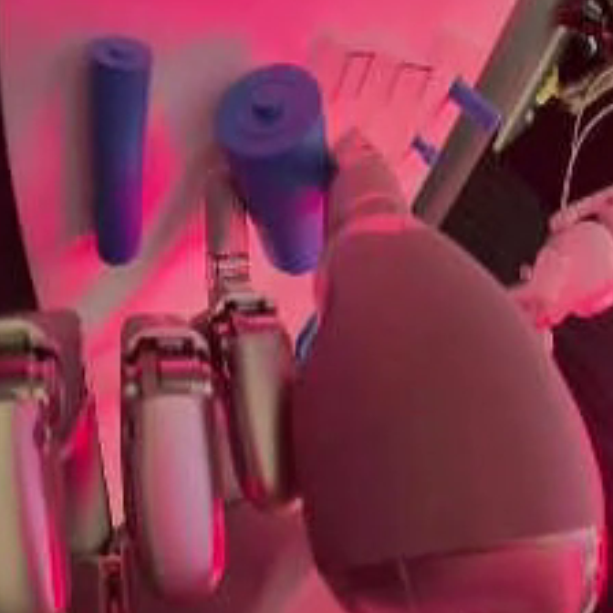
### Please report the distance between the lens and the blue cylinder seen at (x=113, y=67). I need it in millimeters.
About 65 millimeters

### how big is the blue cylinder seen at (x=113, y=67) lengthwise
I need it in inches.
About 1.9 inches

